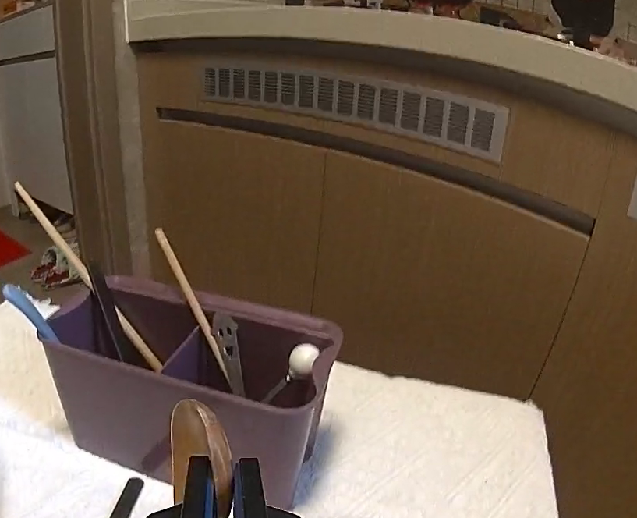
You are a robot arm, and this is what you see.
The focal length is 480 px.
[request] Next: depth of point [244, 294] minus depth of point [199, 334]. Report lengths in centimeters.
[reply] 73 cm.
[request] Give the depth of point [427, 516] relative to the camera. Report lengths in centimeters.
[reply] 30 cm.
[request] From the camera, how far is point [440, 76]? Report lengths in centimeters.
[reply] 65 cm.
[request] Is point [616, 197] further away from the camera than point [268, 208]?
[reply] No.
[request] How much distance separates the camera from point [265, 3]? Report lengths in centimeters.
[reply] 127 cm.
